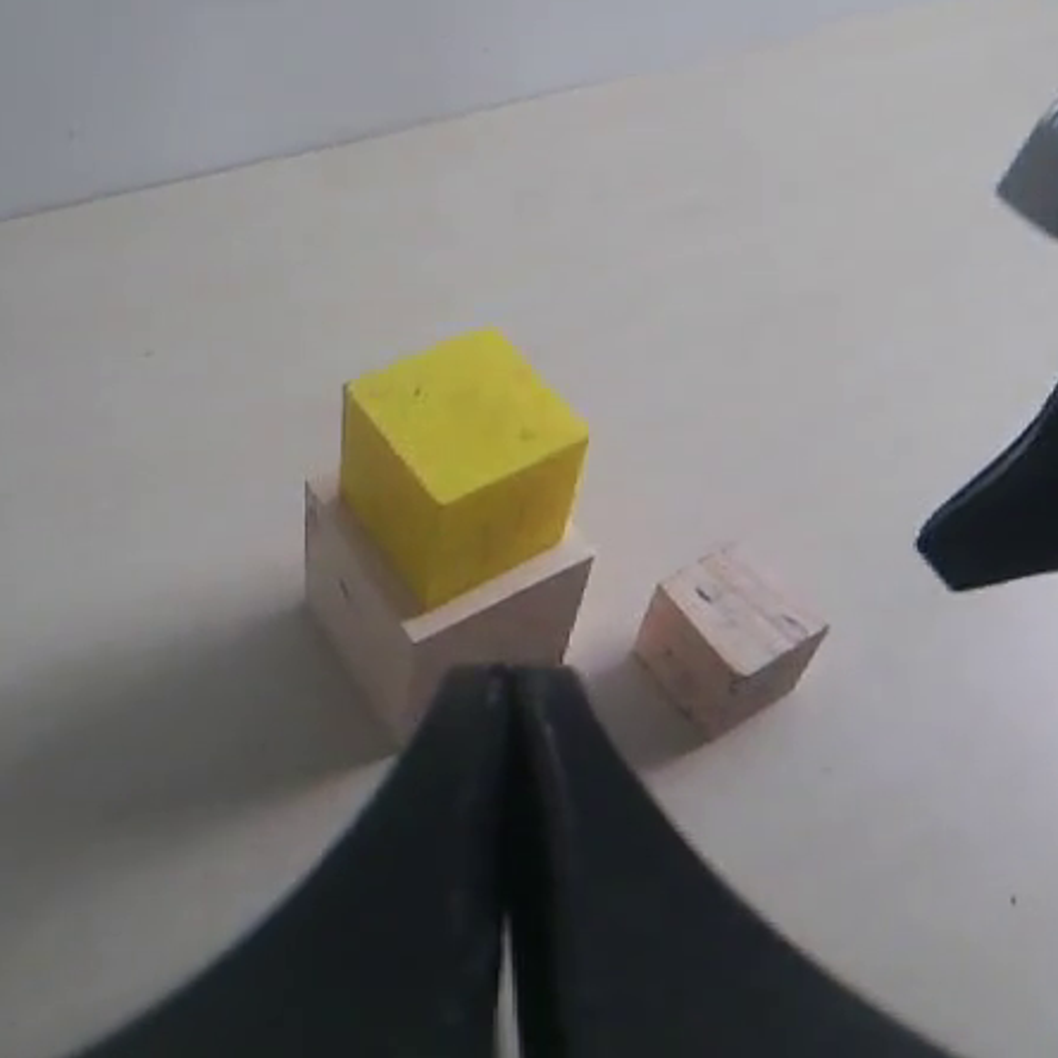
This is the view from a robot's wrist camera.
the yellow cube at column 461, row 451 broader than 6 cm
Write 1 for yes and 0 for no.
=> 1
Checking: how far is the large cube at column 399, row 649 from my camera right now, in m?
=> 0.410 m or so.
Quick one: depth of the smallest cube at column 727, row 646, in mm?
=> Around 445 mm.
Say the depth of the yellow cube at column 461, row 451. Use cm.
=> Somewhere near 37.1 cm.
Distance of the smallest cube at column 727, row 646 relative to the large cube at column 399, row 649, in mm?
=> About 127 mm.
